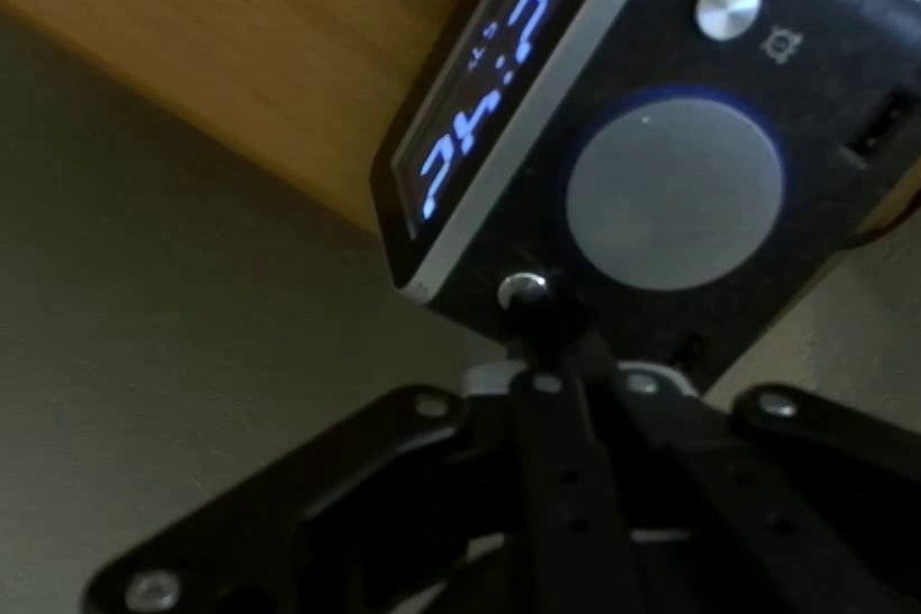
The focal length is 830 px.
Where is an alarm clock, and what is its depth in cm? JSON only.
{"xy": [672, 184], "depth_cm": 15.4}
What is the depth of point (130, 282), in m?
0.509
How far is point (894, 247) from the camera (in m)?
0.325
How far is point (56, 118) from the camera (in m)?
0.564
